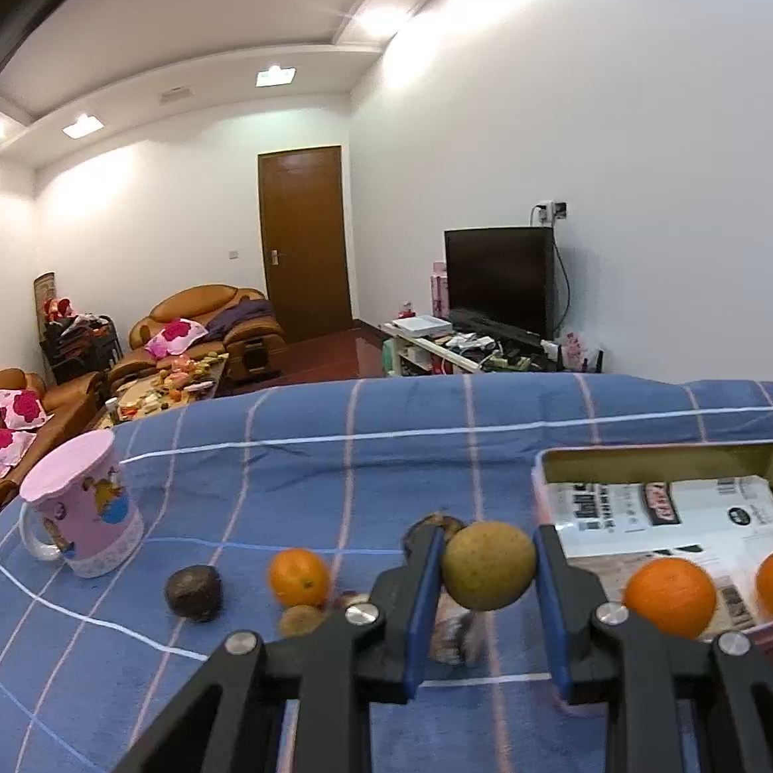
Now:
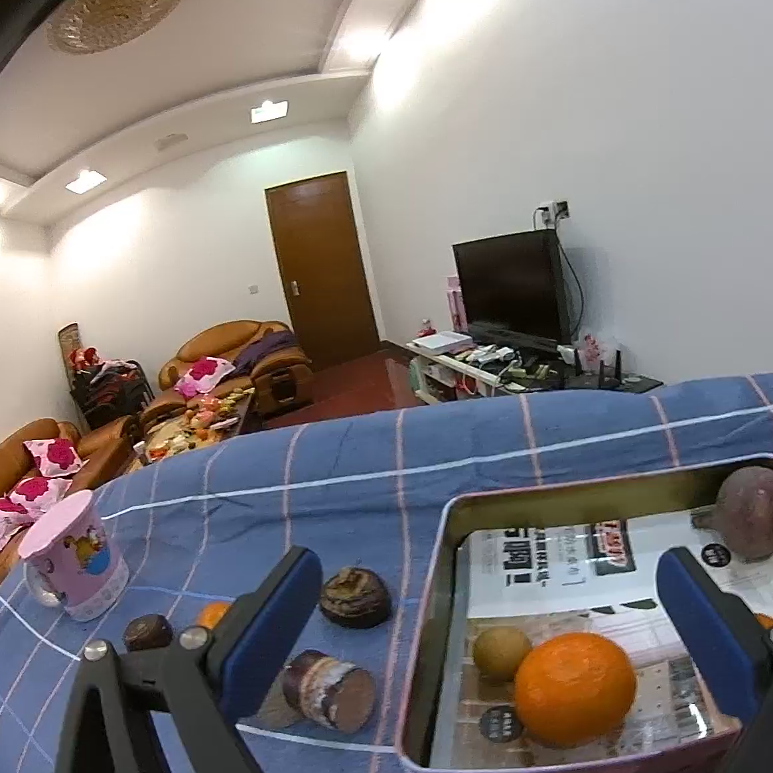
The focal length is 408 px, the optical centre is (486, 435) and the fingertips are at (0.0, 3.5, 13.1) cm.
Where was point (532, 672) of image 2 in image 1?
[640, 589]
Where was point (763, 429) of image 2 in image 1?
[769, 424]
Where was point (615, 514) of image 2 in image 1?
[660, 478]
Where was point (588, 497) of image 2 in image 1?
[651, 460]
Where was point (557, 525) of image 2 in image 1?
[617, 482]
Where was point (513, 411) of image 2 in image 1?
[573, 386]
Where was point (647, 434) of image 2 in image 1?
[684, 416]
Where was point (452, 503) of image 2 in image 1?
[541, 456]
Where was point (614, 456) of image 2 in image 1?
[661, 430]
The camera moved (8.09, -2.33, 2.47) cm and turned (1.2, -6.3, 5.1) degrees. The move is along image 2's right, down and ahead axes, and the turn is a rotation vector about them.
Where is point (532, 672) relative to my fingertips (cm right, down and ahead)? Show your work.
Same point in image 1: (640, 589)
Lens distortion: too large to triangulate
Depth ~ 13.5 cm
Right of the camera ~ 1.7 cm
Down from the camera ~ 9.0 cm
From the fingertips = (right, down, depth) - fingertips = (1.7, 9.0, 13.5) - (0.0, 3.5, 13.1) = (1.7, 5.5, 0.4) cm
Would closing now pinch that exact spot? no
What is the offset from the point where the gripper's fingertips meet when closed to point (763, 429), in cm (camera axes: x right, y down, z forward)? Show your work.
Same point in image 1: (769, 424)
Lens distortion: too large to triangulate
Depth ~ 23.8 cm
Right of the camera ~ 19.5 cm
Down from the camera ~ -0.4 cm
From the fingertips = (right, down, depth) - fingertips = (19.5, -0.4, 23.8) - (0.0, 3.5, 13.1) = (19.5, -3.9, 10.7) cm
Would closing now pinch that exact spot? no
